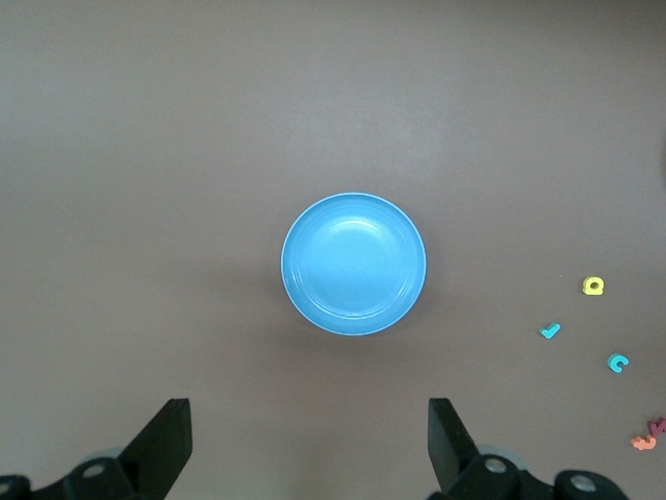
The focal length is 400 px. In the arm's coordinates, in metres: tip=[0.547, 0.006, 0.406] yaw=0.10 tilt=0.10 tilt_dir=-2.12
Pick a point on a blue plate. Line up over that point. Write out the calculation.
Blue plate: pixel (352, 250)
Spot straight below the gripper: (347, 249)
Gap right in the image ~ 0.007 m
Gap up in the image ~ -0.001 m
Image right, in the arm's axes = (cos(yaw), sin(yaw)) = (cos(0.10), sin(0.10)) = (0.995, 0.100)
Image up, in the arm's axes = (-sin(yaw), cos(yaw)) = (-0.100, 0.995)
Move = gap right * image right + gap up * image up = 0.007 * (0.995, 0.100) + (-0.001) * (-0.100, 0.995) = (0.007, 0.000) m
Target = tip + move = (0.547, 0.006) + (0.007, 0.000) = (0.554, 0.006) m
Length of the move = sqrt(0.007**2 + 0.000**2) = 0.007 m
Lined up to begin with (within 0.02 m)? 0.007 < 0.02, so yes
